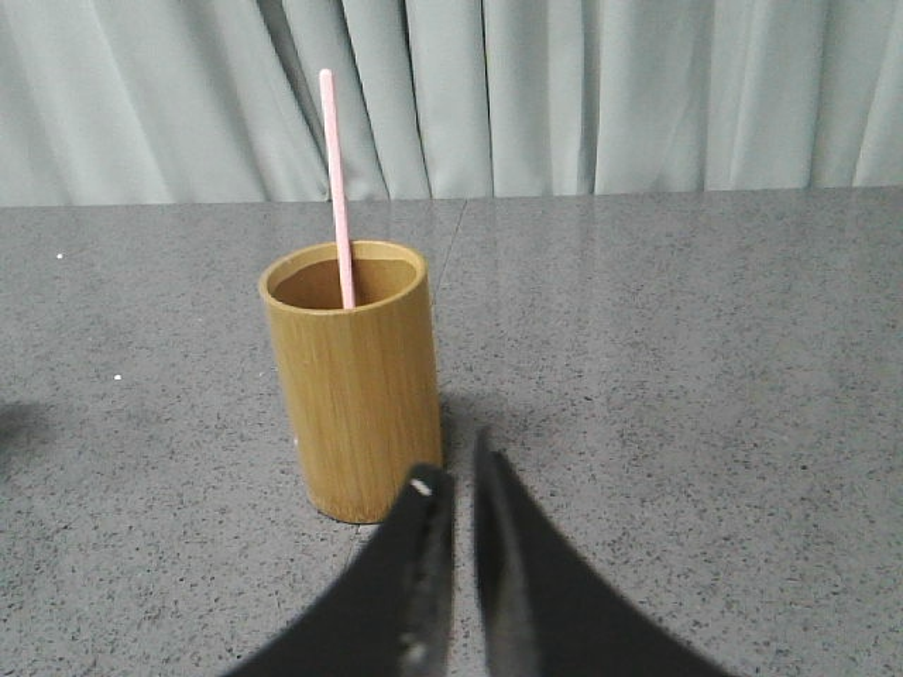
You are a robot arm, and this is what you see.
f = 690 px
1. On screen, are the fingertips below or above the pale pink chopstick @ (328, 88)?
below
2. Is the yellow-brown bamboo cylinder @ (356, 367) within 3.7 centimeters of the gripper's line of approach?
no
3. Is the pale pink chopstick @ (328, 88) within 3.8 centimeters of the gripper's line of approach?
no
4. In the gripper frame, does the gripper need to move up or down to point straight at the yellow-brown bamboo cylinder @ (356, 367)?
down
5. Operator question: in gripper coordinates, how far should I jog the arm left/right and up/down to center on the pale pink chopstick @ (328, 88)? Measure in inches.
left by 2.4 inches, then up by 2.3 inches
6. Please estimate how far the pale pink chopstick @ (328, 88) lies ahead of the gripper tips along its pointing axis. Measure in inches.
roughly 9.8 inches
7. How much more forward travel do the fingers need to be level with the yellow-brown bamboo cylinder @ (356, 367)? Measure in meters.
roughly 0.194 meters
